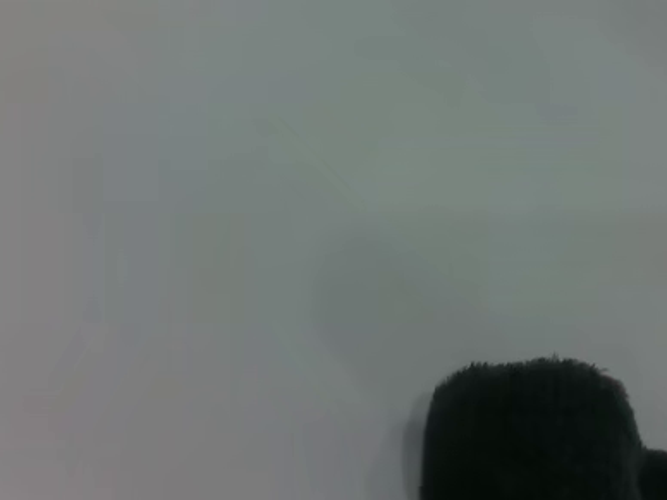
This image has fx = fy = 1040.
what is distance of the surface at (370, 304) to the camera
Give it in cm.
23cm
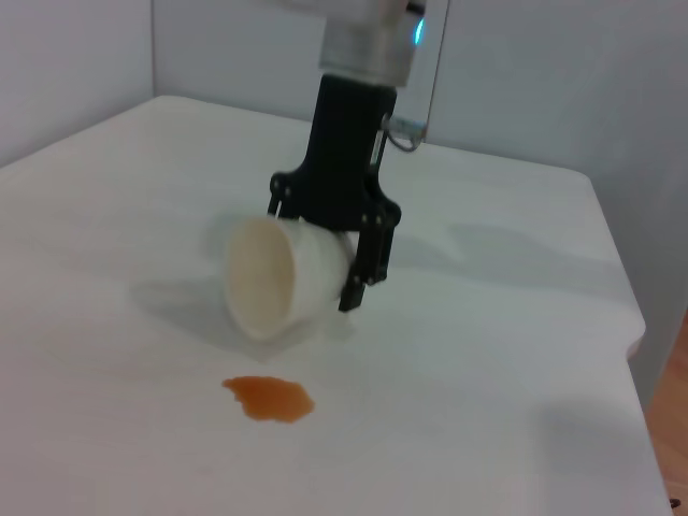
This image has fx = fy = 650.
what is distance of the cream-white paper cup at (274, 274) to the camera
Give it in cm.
42cm
